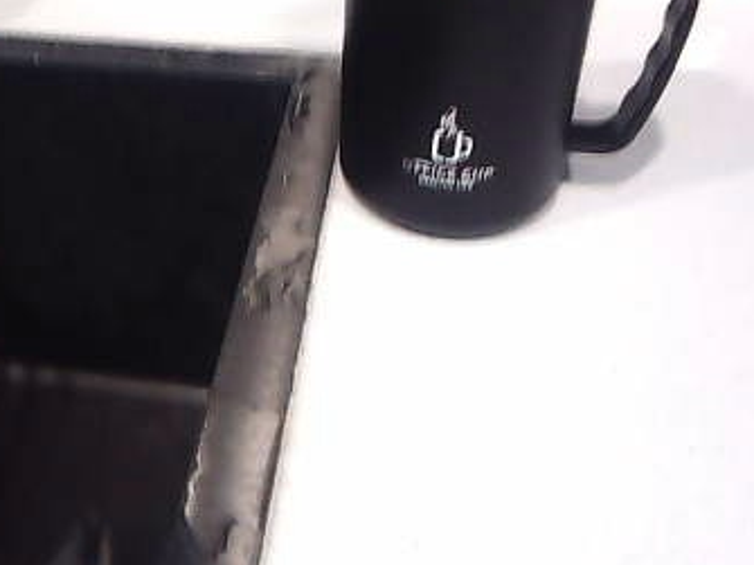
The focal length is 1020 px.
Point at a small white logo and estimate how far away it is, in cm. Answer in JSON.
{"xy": [442, 169], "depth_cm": 35.1}
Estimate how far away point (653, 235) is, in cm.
37.2
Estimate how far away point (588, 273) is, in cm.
35.6
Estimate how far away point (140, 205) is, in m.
0.505
